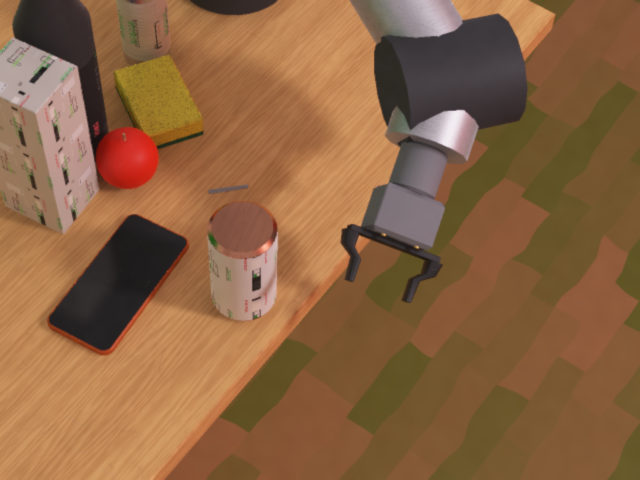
[request] Planning a pinch grasp on the can: how wide is it?
[reply] 0.06 meters.
[request] What distance separates the sponge near (159,101) from the phone near (118,284)?
[reply] 0.23 meters.
[request] How far are the box near (43,137) and the can near (243,260) from each other?
[reply] 0.22 meters.
[request] Teleop here, how wide is the sponge near (159,101) so I can set the jaws?
[reply] 0.07 meters.
